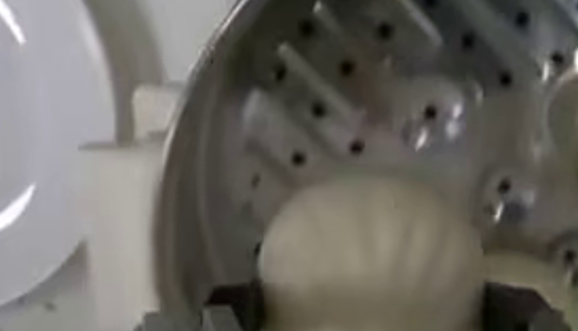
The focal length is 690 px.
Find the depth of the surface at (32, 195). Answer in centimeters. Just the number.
46.8
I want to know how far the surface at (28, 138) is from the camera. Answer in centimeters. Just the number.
45.3
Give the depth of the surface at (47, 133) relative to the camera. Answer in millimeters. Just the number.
451
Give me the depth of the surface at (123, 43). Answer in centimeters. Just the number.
43.0
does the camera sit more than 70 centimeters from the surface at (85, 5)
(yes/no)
no
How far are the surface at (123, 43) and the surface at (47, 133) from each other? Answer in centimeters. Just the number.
7.8
